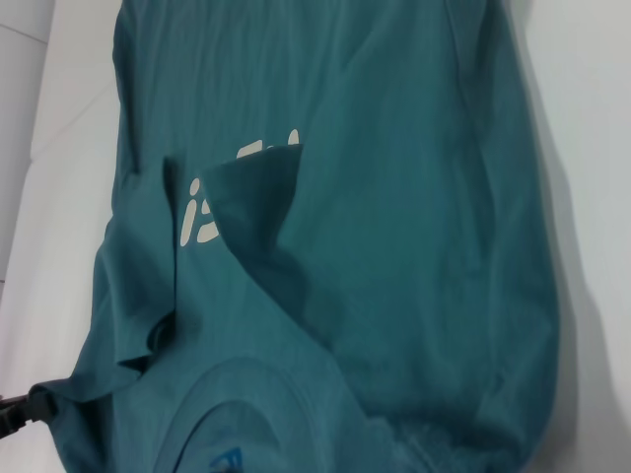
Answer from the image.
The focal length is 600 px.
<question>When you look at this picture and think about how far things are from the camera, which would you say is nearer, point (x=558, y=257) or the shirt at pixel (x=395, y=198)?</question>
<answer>Point (x=558, y=257)</answer>
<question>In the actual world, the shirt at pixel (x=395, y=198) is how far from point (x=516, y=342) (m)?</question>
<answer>0.085 m</answer>
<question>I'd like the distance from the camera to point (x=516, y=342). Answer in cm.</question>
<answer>21.8 cm</answer>
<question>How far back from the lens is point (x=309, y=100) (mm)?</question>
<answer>349 mm</answer>
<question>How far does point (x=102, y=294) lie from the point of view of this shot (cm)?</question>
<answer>50.1 cm</answer>
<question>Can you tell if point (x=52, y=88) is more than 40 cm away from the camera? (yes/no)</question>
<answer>Yes</answer>
